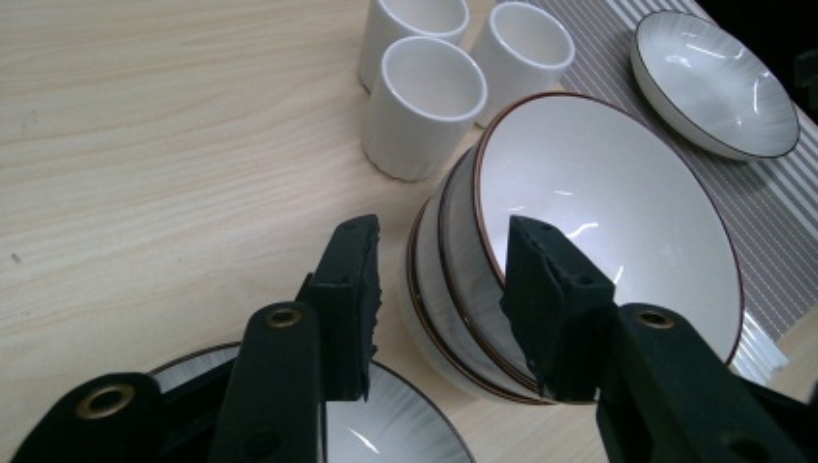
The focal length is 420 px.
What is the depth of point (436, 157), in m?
0.254
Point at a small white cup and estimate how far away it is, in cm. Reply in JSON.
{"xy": [427, 101], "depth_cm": 27.7}
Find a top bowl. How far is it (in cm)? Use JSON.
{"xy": [710, 87], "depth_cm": 44.6}
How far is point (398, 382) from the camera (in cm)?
18.3
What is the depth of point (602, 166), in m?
0.189
